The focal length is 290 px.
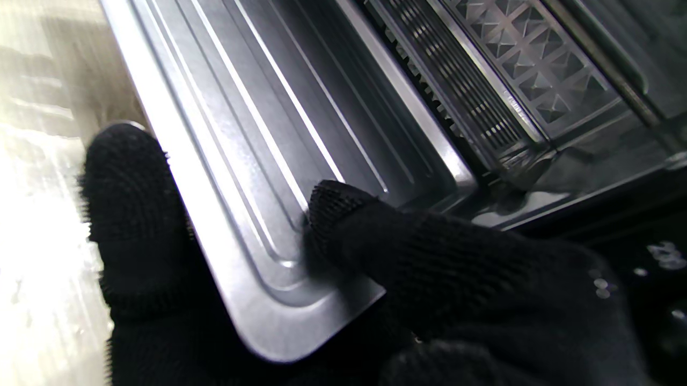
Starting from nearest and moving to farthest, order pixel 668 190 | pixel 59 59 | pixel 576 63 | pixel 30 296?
pixel 668 190 < pixel 30 296 < pixel 59 59 < pixel 576 63

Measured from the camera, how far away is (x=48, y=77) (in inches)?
5.38

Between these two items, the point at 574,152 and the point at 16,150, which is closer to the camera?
the point at 16,150

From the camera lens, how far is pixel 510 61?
0.704 feet

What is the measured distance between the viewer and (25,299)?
0.099 metres

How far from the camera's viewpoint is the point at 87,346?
0.102m

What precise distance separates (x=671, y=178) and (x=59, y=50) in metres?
0.238

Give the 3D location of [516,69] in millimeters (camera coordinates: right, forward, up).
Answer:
(136, 214, 90)

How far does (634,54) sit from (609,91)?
0.023 meters

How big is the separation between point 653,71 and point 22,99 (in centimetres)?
31.4

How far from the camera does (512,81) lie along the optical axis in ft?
0.710

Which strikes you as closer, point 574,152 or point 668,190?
point 668,190

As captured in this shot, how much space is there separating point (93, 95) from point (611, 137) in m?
0.299

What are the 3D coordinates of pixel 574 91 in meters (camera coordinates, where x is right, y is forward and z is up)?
(0.161, 0.193, 0.067)

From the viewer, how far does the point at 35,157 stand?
0.391ft

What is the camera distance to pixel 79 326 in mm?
103

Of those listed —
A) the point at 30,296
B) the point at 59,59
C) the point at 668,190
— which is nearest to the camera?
the point at 668,190

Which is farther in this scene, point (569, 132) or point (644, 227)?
point (569, 132)

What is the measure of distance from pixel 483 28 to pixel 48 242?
0.947 ft

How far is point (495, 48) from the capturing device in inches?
8.65

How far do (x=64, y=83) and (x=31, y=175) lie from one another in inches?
2.05

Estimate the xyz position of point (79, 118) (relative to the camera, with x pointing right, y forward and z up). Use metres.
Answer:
(-0.118, 0.136, 0.035)

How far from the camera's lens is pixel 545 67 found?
201 millimetres
